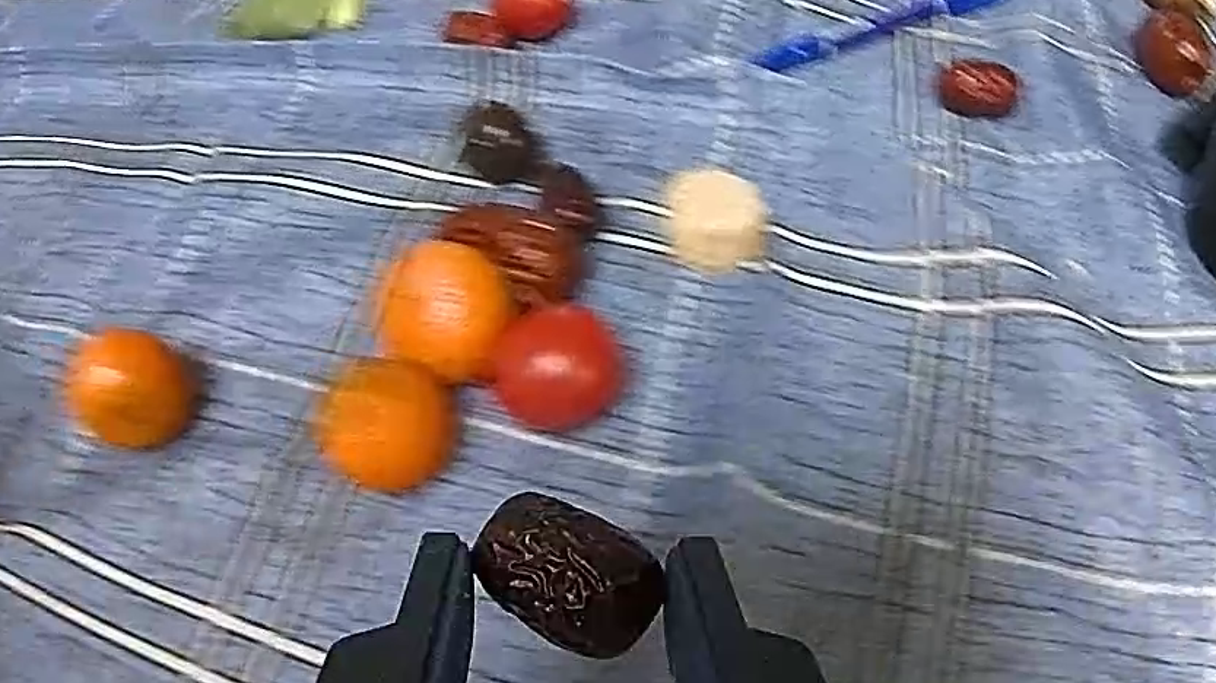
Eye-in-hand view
<question>If pixel rows were numbered from the bottom of the photo upward, which of the red tomato at (558, 364) or the wrinkly dark red date would sit on a lower-numbered row?</question>
<answer>The wrinkly dark red date</answer>
<question>A rope from the camera is just long enough to reach the wrinkly dark red date. Would it reach the red tomato at (558, 364) too?</question>
<answer>No</answer>
<question>If you moved straight from the lens to each object at the same pace, which trip, to the wrinkly dark red date or the red tomato at (558, 364), would be quicker?</question>
<answer>The wrinkly dark red date</answer>
